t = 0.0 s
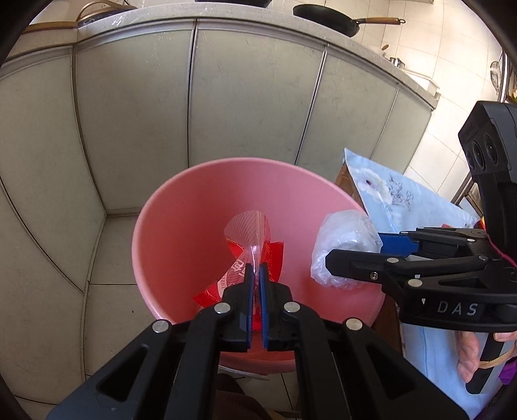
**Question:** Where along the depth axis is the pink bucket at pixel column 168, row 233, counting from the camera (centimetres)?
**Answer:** 18.1 centimetres.

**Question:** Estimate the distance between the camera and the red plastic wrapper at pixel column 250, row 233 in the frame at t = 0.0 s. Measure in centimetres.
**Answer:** The red plastic wrapper at pixel column 250, row 233 in the frame at t = 0.0 s sits about 13.4 centimetres away.

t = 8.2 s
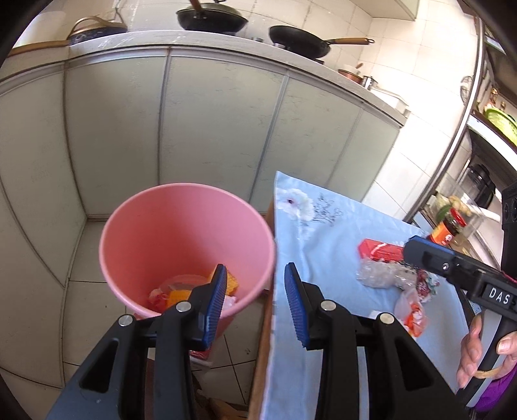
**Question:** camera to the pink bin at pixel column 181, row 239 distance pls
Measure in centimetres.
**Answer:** 35.3 centimetres.

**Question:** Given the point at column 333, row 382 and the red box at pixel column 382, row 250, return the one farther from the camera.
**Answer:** The red box at pixel column 382, row 250 is further.

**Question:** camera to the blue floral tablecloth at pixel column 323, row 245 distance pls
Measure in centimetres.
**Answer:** I'd estimate 29.7 centimetres.

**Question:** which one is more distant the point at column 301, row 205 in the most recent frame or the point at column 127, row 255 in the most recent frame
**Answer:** The point at column 301, row 205 in the most recent frame is deeper.

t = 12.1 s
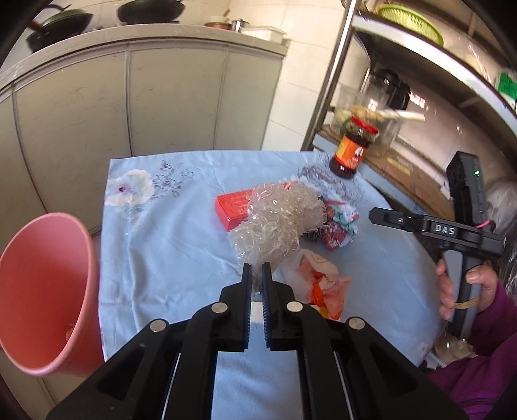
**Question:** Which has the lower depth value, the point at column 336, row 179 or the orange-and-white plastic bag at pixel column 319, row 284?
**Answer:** The orange-and-white plastic bag at pixel column 319, row 284, by the look of it.

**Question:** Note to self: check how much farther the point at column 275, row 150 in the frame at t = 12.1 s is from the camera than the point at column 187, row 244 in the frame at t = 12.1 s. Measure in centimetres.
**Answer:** Something like 92.3 centimetres.

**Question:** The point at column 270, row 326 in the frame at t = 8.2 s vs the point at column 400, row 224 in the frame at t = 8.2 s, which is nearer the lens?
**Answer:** The point at column 270, row 326 in the frame at t = 8.2 s is nearer the lens.

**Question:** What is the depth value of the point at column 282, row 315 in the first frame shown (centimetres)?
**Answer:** 7.6 centimetres, roughly.

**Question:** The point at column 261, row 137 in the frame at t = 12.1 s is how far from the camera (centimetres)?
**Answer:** Roughly 111.9 centimetres.

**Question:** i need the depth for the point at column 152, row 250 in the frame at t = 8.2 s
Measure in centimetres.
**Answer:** Roughly 31.4 centimetres from the viewpoint.

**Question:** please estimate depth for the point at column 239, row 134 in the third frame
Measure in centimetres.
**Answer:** The depth is 97.0 centimetres.

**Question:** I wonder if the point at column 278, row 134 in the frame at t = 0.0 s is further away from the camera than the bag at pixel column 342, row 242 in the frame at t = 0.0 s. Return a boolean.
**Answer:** true

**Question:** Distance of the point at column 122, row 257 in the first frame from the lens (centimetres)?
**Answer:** Somewhere near 58.9 centimetres.

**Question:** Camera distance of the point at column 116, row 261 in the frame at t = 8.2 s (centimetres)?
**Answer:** It's about 20.3 centimetres away.

